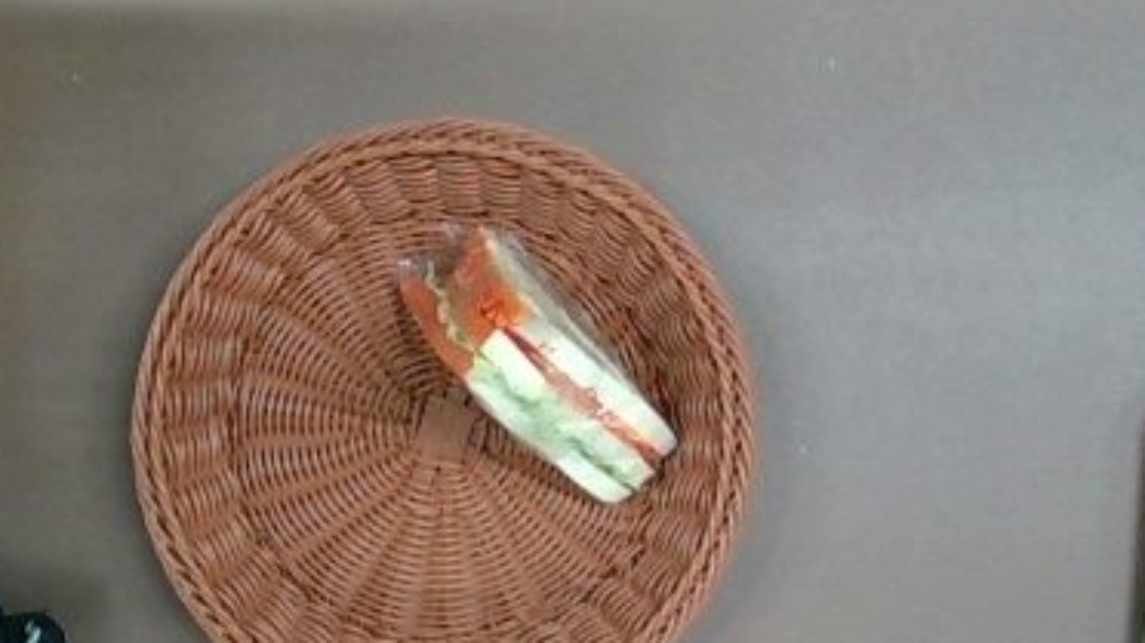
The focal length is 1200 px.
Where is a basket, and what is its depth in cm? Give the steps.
Pixel: (410, 579)
Endpoints: (133, 430), (752, 430)
Span in the image = 752 − 133 = 619 px
True span ≈ 29.1 cm
Distance = focal length × true span / span in the image = 1200 × 29.1 / 619 = 56.4 cm
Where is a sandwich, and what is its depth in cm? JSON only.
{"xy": [490, 312], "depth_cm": 50.2}
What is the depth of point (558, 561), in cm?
60.7
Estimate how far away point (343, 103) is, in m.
0.600
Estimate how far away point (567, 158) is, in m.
0.552
